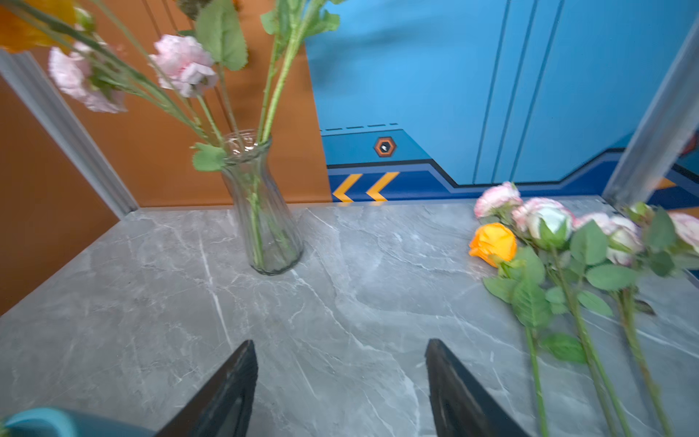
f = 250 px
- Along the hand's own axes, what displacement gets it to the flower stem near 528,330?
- 23.3 centimeters right, then 17.0 centimeters down, then 14.4 centimeters forward.
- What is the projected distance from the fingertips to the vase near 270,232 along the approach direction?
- 28.4 centimeters.
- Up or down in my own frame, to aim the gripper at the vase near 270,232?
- Down.
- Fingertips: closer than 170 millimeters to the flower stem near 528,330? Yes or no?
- No.
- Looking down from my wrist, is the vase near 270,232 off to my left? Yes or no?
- Yes.
